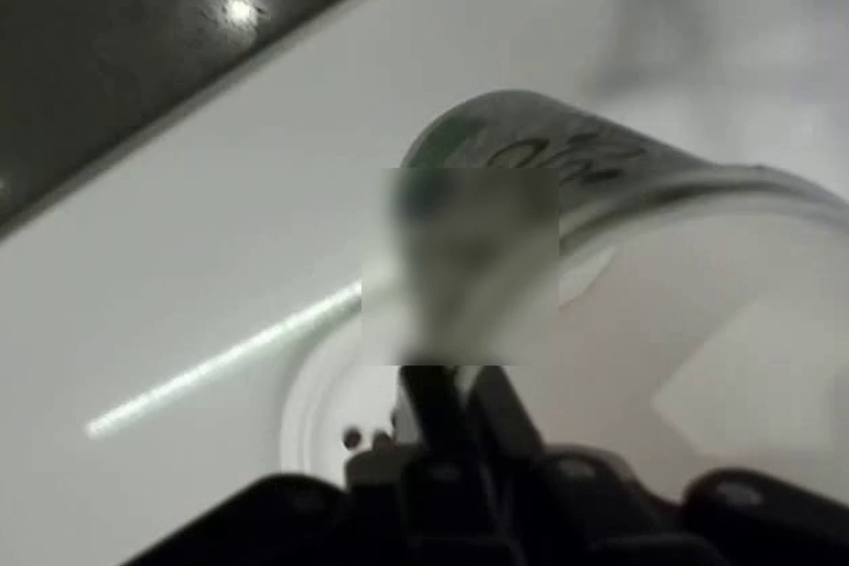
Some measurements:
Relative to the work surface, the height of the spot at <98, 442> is 0.0 centimetres.
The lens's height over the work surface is 35.0 centimetres.
